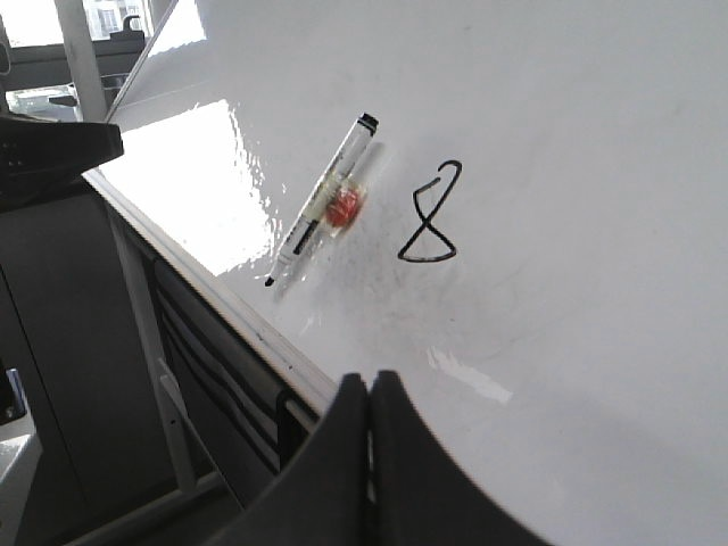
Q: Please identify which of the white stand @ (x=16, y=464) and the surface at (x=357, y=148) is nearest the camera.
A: the surface at (x=357, y=148)
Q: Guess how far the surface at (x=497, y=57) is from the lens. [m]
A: roughly 0.350m
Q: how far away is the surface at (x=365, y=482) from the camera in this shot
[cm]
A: roughly 8.3cm
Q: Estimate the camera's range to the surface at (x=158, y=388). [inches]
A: roughly 43.8in
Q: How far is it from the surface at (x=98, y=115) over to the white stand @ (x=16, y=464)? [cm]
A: roughly 64.0cm
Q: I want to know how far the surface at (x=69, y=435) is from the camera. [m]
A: roughly 1.070m
